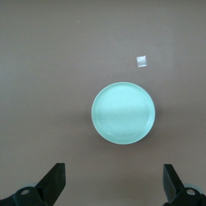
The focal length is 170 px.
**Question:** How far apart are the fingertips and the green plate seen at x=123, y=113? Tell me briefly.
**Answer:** roughly 13.2 in

